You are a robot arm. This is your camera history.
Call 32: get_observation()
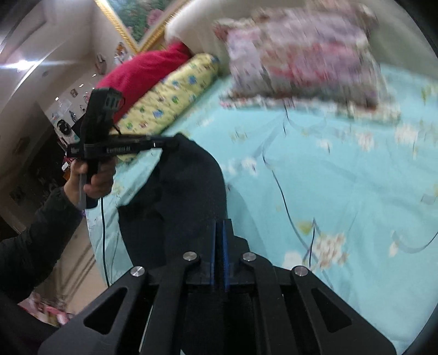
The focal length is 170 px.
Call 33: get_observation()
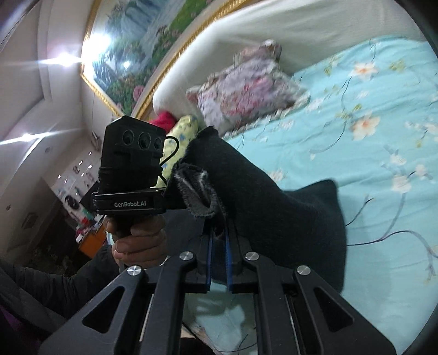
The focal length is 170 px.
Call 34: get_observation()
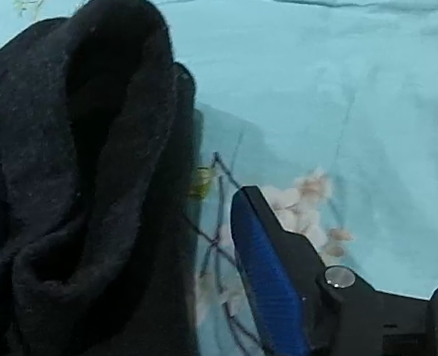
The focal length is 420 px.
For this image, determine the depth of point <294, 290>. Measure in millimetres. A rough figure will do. 82
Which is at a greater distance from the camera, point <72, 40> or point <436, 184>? point <436, 184>
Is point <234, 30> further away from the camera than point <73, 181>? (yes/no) Yes.
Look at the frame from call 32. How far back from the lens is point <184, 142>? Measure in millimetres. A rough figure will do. 266
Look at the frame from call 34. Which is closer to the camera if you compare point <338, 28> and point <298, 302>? point <298, 302>
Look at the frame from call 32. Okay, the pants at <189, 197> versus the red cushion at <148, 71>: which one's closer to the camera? pants
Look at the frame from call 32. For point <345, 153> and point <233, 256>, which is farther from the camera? point <345, 153>
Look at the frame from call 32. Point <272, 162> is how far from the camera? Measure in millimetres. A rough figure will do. 261
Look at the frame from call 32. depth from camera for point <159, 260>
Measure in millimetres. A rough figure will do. 207
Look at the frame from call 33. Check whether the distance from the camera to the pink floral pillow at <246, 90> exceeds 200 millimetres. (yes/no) Yes.
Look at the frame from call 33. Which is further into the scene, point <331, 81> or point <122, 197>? point <331, 81>
